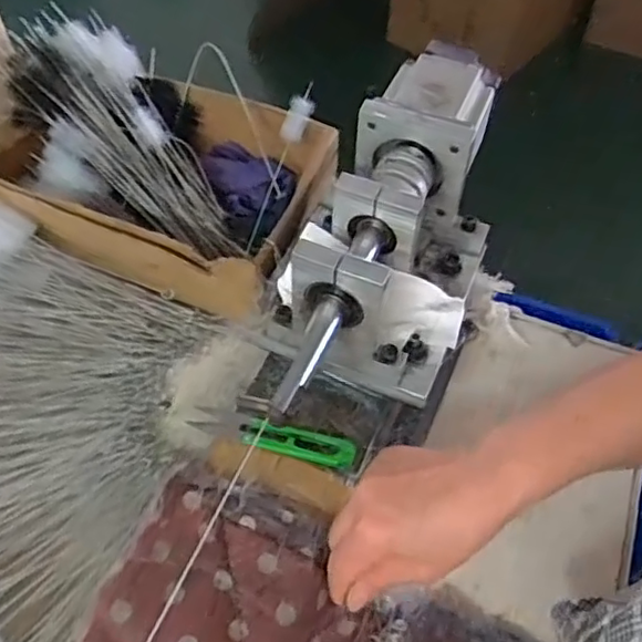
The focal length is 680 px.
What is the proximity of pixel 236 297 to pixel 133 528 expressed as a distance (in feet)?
0.615

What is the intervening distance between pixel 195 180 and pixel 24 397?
0.236 meters

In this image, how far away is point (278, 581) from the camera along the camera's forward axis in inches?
16.13

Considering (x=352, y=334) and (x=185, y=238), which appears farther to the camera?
(x=185, y=238)

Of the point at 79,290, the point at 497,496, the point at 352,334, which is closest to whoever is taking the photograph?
the point at 497,496

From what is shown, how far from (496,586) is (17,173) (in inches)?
21.18

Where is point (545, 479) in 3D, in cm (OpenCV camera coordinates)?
(12.7, 9.0, 38.3)

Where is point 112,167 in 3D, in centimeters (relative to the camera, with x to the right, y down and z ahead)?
(-18.3, -13.5, 59.5)

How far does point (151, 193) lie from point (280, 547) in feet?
1.076

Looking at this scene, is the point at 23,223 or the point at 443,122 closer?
the point at 443,122

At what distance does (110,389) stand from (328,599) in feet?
0.783

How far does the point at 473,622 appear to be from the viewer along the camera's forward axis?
0.448 m

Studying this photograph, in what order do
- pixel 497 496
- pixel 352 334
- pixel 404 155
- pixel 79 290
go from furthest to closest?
1. pixel 79 290
2. pixel 404 155
3. pixel 352 334
4. pixel 497 496

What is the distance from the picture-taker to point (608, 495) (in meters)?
0.500

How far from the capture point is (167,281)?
0.571 m

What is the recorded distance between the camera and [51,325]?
21.54 inches

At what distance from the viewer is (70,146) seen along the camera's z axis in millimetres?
606

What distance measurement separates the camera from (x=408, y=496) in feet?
1.263

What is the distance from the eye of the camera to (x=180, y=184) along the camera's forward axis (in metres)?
0.613

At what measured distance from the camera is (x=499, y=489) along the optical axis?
15.04 inches

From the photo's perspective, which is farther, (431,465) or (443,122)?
(443,122)

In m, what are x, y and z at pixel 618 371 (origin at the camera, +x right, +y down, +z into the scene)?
(0.186, 0.031, 0.418)

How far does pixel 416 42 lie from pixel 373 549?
2.085 m
